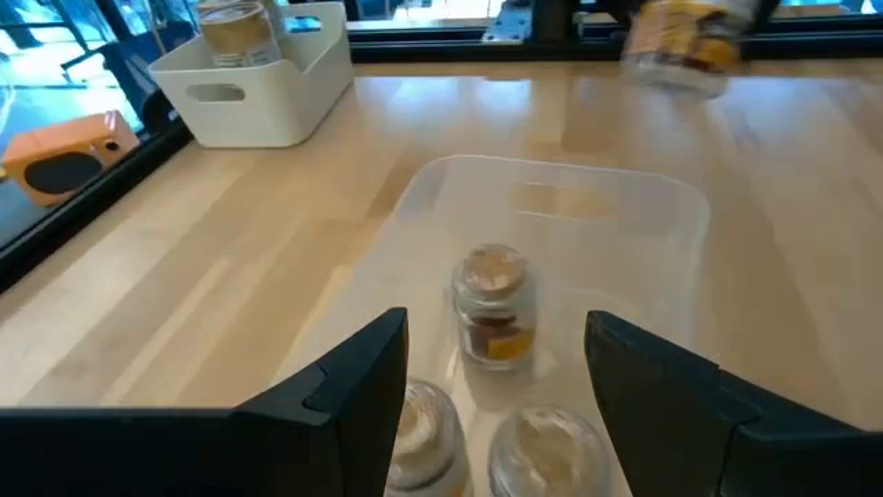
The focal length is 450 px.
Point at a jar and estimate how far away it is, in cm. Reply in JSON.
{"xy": [491, 287], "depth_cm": 19.8}
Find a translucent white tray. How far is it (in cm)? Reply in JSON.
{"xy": [604, 227], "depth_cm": 30.9}
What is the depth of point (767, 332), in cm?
23.6
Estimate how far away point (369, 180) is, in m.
0.382
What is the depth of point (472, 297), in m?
0.202
